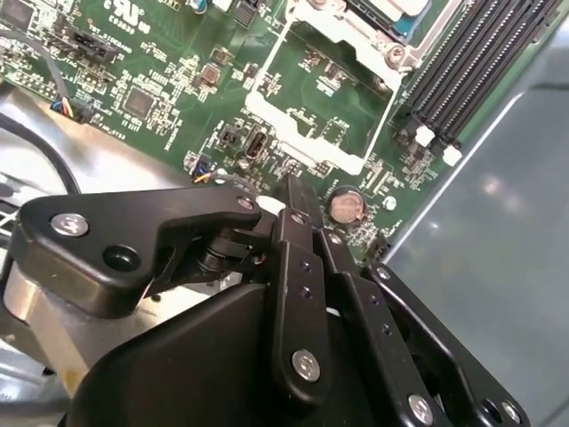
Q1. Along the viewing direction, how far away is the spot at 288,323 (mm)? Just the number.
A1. 71

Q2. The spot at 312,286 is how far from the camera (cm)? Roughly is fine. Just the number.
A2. 9

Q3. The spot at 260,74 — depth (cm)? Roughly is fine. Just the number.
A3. 17

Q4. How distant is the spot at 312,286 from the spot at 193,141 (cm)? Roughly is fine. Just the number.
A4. 12

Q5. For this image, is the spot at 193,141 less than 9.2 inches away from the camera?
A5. Yes.

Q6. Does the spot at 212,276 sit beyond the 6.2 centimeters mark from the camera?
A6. Yes.

